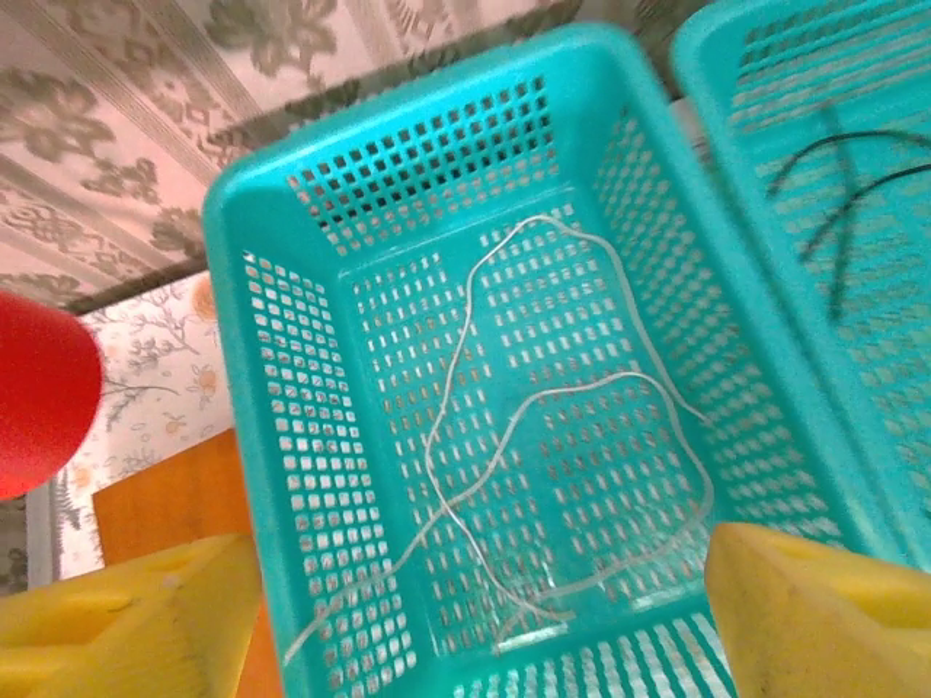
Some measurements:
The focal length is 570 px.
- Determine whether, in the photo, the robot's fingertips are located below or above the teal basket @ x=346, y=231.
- below
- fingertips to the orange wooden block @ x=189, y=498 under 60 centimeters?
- yes
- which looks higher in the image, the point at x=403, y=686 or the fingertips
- the fingertips
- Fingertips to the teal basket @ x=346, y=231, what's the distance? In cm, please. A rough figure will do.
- about 33 centimeters
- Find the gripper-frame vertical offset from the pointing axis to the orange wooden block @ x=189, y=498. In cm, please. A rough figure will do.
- down by 18 centimeters
